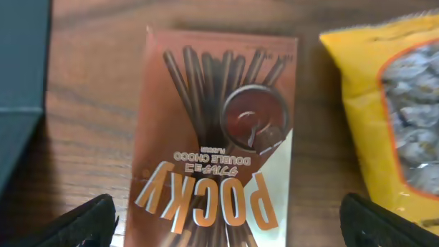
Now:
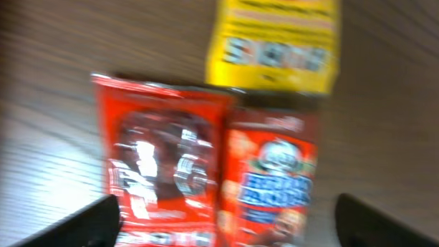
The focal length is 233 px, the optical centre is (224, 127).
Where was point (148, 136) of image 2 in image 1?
out of view
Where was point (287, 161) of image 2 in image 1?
out of view
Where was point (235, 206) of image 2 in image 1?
out of view
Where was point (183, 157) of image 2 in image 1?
out of view
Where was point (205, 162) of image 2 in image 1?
out of view
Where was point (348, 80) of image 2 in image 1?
out of view
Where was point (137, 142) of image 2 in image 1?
out of view
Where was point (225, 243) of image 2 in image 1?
out of view
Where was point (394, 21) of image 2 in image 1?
out of view
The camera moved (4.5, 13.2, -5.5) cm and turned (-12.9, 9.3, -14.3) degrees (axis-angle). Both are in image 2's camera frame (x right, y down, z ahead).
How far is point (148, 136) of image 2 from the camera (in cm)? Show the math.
Same point in image 1: out of view, so can't triangulate
Estimated depth ≈ 18.5 cm
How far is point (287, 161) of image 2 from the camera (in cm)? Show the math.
Same point in image 1: out of view, so can't triangulate
Estimated depth ≈ 19.2 cm
